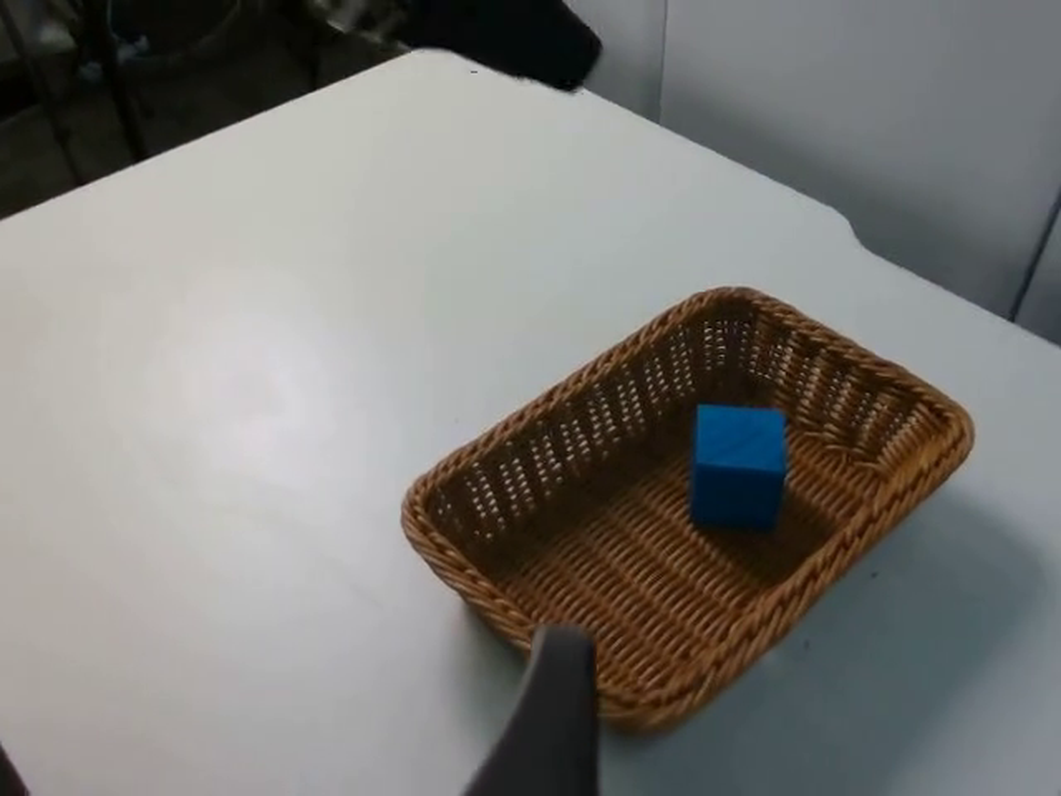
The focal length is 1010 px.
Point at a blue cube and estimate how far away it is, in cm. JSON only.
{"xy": [738, 443], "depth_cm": 58.7}
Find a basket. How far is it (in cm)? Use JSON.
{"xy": [554, 521], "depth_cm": 61.8}
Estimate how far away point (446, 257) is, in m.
0.824
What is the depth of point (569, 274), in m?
0.805
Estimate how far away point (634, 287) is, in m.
0.792
